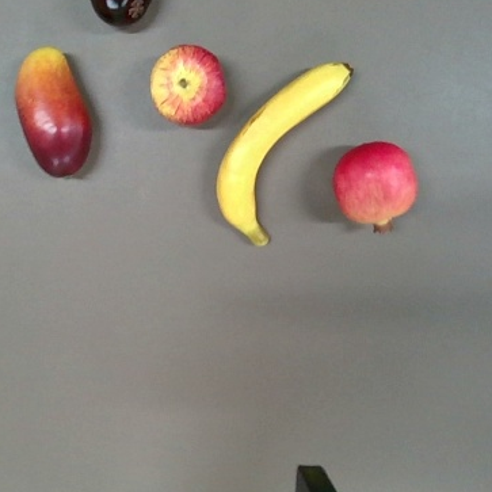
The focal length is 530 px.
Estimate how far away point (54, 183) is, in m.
0.569
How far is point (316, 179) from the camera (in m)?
0.549
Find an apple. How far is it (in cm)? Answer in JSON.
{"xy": [189, 88], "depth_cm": 47.5}
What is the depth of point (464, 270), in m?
0.562
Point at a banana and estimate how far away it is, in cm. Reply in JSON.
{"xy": [321, 84], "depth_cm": 49.2}
